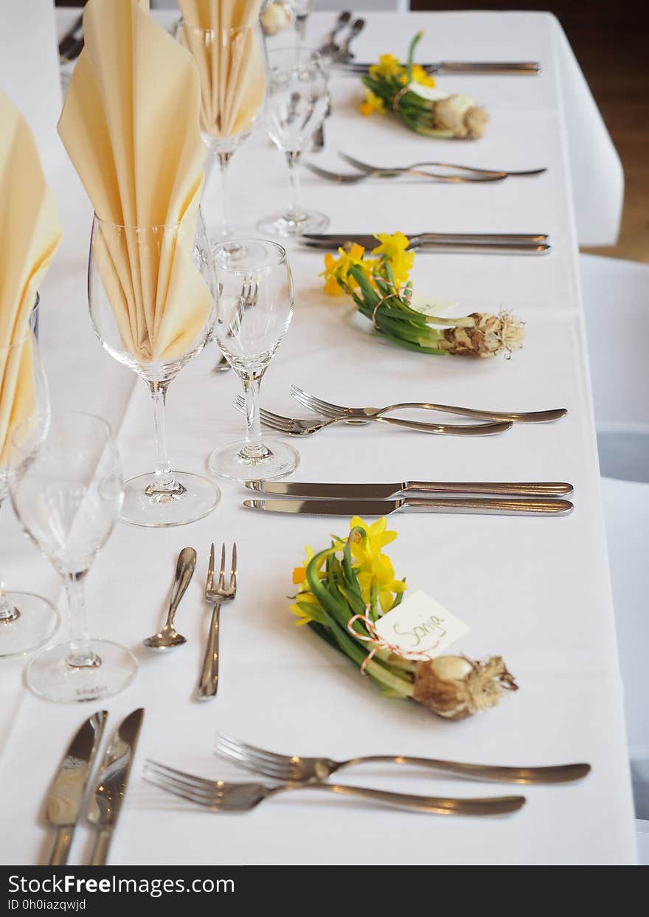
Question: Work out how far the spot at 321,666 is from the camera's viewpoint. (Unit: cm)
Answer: 93.9

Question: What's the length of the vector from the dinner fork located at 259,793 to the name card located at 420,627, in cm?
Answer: 14.8

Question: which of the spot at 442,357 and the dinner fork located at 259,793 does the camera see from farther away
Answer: spot at 442,357

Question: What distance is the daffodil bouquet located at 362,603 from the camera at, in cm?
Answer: 94.1

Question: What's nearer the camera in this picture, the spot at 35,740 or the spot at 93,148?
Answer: spot at 35,740

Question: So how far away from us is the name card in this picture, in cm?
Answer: 94.3

